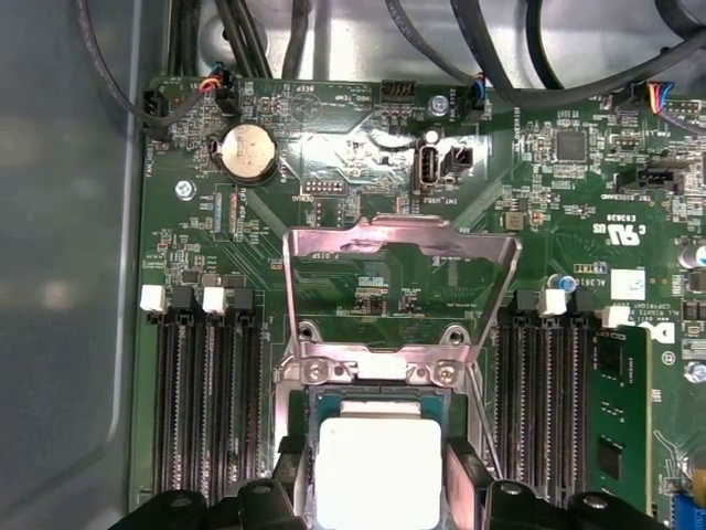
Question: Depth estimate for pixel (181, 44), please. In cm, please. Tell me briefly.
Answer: From the lens, pixel (181, 44) is about 17.9 centimeters away.

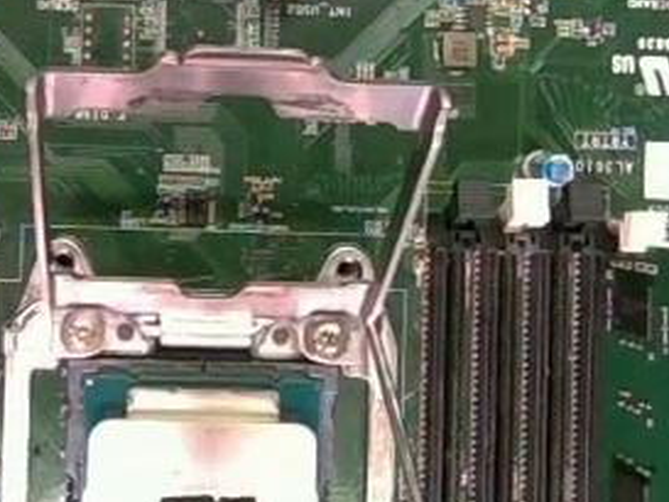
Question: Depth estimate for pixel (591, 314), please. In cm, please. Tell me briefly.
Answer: From the lens, pixel (591, 314) is about 20.0 centimeters away.

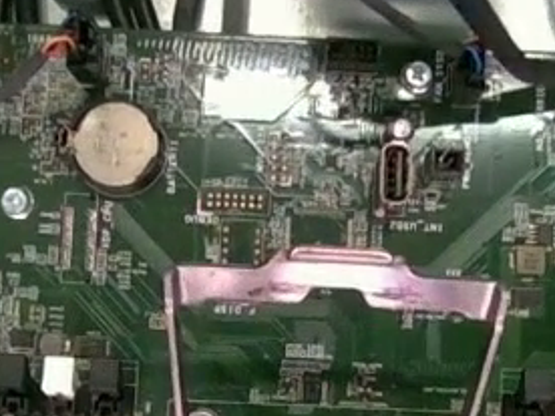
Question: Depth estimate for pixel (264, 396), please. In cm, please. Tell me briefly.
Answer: From the lens, pixel (264, 396) is about 18.6 centimeters away.

